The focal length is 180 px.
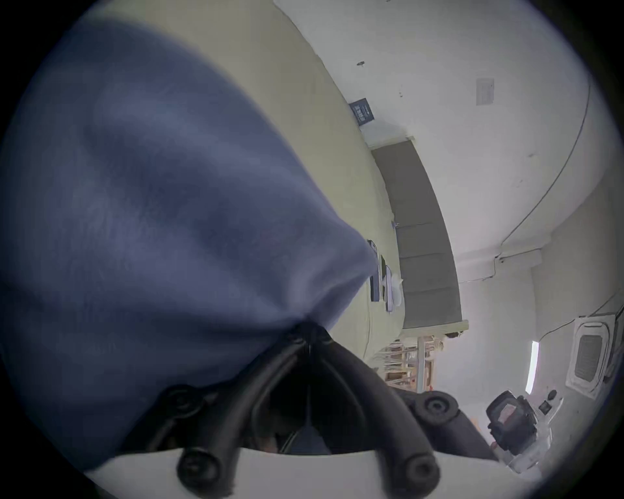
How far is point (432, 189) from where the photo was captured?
832 mm

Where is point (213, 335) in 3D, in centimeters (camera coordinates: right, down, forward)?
(-5.6, 4.8, 8.7)

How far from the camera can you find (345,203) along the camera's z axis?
0.30 metres

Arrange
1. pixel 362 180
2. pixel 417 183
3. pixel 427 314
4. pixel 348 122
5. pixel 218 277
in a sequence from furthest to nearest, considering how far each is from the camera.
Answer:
1. pixel 417 183
2. pixel 427 314
3. pixel 348 122
4. pixel 362 180
5. pixel 218 277

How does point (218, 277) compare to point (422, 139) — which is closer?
point (218, 277)

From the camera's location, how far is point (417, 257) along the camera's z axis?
30.22 inches

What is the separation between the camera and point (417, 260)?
76.5 centimetres

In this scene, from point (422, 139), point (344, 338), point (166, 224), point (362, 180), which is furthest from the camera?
point (422, 139)

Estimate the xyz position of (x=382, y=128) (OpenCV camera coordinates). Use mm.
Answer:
(469, -815, 1002)

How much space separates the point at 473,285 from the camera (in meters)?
3.41

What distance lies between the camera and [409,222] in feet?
2.74

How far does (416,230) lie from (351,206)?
2.121 feet

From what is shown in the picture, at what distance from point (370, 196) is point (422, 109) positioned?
939 millimetres

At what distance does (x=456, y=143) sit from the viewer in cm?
98.3

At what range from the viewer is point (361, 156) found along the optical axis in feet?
1.89

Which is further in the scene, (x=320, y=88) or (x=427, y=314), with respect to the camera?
(x=427, y=314)

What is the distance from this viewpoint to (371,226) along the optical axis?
479 mm

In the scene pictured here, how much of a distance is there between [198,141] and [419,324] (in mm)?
884

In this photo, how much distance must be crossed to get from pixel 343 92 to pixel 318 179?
992 mm

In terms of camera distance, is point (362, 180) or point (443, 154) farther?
point (443, 154)

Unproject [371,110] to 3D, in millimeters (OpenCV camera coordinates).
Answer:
(366, -860, 885)

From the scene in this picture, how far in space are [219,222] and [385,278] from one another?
22.17 inches

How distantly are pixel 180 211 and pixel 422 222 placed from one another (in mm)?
961
